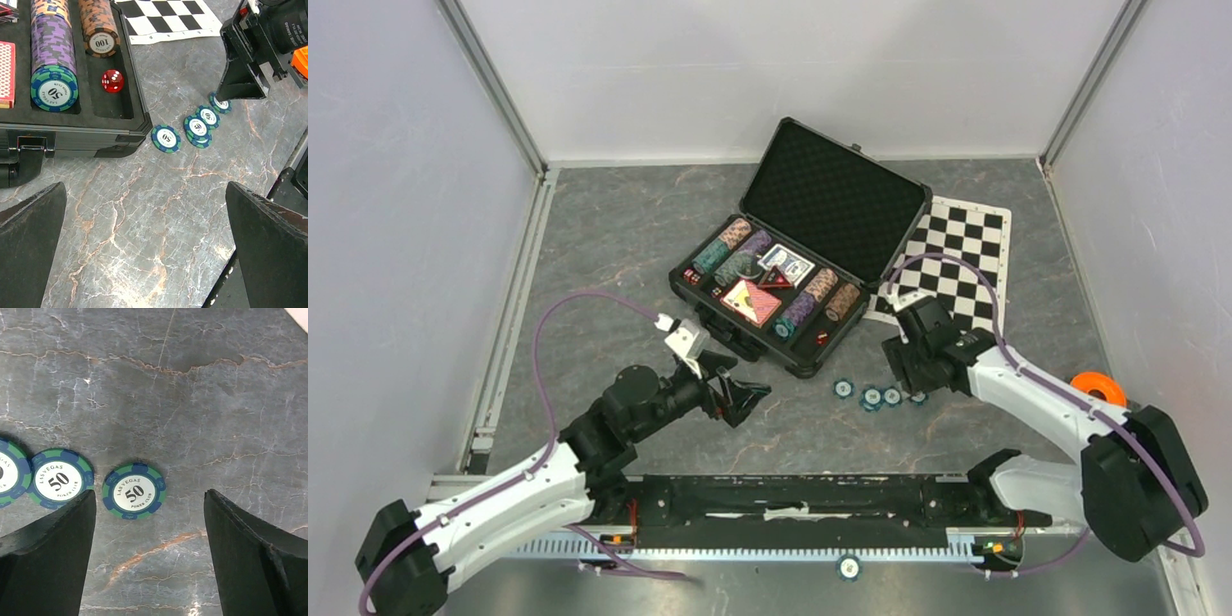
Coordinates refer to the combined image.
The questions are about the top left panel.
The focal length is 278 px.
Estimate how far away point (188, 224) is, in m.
0.307
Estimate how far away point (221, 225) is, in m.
0.323
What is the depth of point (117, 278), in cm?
25.2
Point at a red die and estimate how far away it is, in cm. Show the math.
Position in the image: (112, 81)
Endpoints: (101, 81), (124, 81)
Size in pixels = 124 - 101 = 23 px
Real size: about 2.4 cm
Distance from the camera = focal length * real size / size in pixels = 278 * 2.4 / 23 = 29.0 cm
